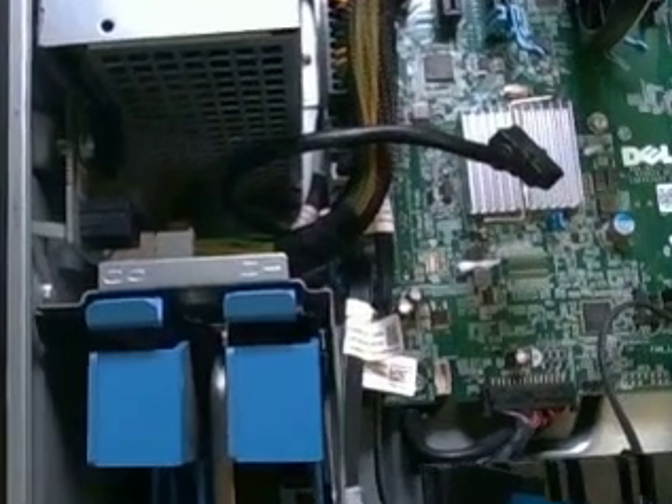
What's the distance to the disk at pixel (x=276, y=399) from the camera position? 7.4 inches
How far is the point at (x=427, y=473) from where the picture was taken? 10.1 inches
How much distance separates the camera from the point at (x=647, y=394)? 13.5 inches
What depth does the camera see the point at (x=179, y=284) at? 7.5 inches
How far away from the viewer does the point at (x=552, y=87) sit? 14.0 inches
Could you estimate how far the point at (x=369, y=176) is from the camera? 10.4 inches
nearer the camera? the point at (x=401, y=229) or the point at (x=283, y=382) The point at (x=283, y=382)
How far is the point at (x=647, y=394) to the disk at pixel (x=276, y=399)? 8.2 inches
